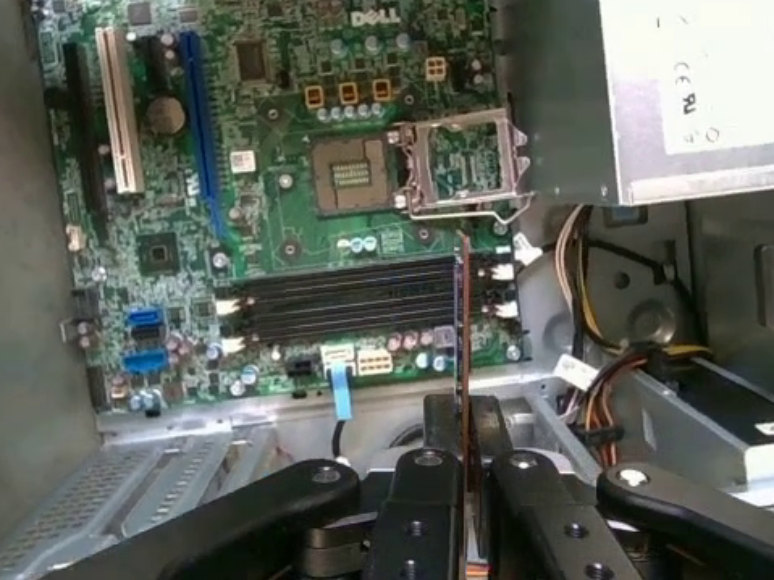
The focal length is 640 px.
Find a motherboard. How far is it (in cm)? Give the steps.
Position in the image: (283, 149)
Endpoints: (61, 195), (518, 151)
Size in pixels = sqrt((518 - 61)**2 + (195 - 151)**2) = 459 px
Real size ~ 24.7 cm
Distance = focal length * real size / size in pixels = 640 * 24.7 / 459 = 34.4 cm
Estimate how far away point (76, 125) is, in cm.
33.7
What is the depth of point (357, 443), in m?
0.38
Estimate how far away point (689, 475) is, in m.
0.28
